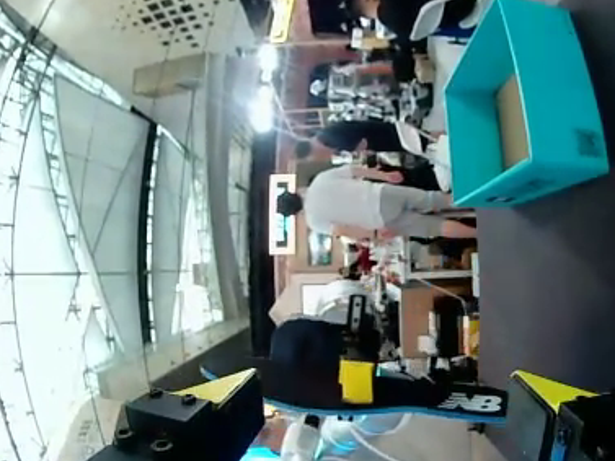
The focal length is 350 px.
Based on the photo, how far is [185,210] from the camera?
6393 millimetres

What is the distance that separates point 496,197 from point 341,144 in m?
2.417

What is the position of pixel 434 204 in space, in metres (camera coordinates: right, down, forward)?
(0.893, -0.193, 2.311)

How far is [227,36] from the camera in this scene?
554.5cm

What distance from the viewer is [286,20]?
17.534 feet

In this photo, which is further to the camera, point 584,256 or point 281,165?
point 281,165

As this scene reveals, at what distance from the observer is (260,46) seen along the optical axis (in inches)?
228.10

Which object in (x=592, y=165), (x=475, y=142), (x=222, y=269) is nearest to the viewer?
(x=592, y=165)

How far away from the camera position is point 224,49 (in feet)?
18.774

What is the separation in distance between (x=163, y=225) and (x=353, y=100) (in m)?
3.940

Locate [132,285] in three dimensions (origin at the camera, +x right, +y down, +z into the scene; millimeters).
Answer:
(-3003, 856, 5240)

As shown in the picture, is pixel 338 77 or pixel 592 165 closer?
pixel 592 165

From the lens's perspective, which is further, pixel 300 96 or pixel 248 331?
pixel 248 331

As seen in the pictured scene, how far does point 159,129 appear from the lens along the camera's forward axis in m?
5.811

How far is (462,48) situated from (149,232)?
544.3 cm

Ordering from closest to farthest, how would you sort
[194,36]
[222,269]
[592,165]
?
[592,165] → [194,36] → [222,269]

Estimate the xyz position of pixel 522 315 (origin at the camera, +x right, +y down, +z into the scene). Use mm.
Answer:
(461, 184, 622)

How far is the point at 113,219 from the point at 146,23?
127.56 inches

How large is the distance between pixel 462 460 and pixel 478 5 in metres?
2.286

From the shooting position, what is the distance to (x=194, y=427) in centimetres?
7.0

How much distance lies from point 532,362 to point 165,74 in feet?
21.731

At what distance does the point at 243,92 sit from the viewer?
6.263 meters

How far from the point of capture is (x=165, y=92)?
555.0 centimetres
